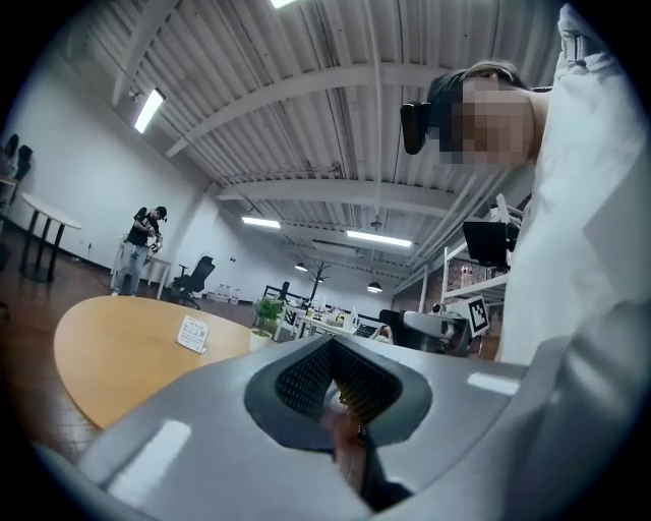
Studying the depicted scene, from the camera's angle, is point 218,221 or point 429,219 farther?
point 218,221

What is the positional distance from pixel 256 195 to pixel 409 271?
458.1cm

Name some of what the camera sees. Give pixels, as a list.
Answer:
- card stand (194, 334)

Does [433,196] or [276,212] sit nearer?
[433,196]

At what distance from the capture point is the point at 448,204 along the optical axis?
1830 mm

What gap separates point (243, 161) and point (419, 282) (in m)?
5.147

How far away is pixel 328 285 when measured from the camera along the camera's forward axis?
4942 mm

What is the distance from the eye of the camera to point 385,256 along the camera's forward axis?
442.8 cm

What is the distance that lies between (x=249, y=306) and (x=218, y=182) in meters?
3.989

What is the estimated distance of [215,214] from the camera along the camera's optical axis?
354.8 cm

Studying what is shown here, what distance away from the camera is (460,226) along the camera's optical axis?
1952 millimetres

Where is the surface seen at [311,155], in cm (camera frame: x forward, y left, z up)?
(207.9, 23.4, 158.4)

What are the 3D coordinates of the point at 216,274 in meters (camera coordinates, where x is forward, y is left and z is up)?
(3.958, 3.280, -0.460)

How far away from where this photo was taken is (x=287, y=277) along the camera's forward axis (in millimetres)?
5909

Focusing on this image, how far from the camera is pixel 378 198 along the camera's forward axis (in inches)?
80.22

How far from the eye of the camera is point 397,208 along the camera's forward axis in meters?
2.152

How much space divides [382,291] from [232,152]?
529.8 centimetres

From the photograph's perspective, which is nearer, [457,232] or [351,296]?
[457,232]
